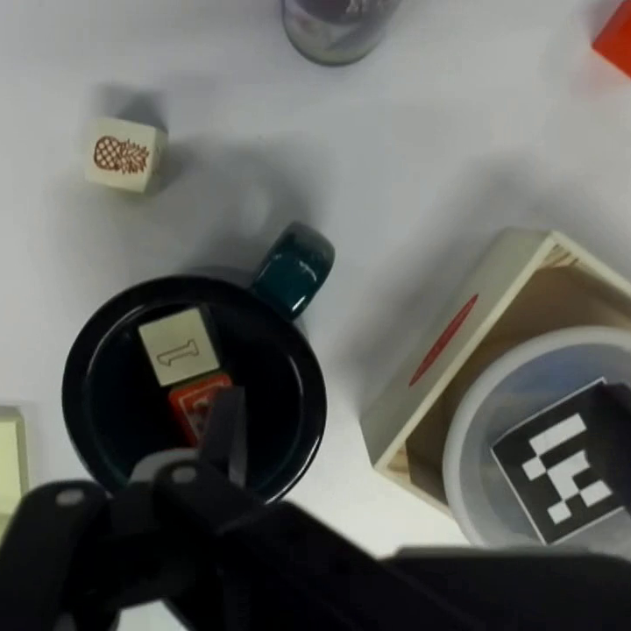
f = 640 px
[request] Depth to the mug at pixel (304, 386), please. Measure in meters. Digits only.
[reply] 0.260
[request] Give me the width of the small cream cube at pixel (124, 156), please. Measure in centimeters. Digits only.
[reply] 3.2
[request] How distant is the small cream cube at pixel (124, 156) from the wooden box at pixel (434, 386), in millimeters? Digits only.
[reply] 172
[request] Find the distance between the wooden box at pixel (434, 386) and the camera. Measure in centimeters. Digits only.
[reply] 28.0
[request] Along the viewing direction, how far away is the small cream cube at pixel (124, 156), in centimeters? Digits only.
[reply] 29.1
